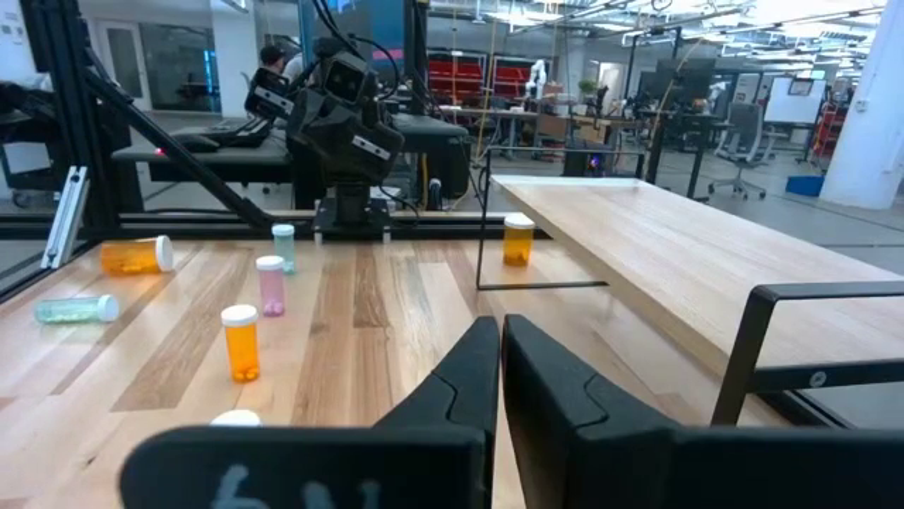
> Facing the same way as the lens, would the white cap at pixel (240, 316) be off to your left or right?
left
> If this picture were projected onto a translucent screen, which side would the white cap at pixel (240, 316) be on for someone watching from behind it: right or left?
right
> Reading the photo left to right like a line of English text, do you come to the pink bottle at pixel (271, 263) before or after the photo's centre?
before
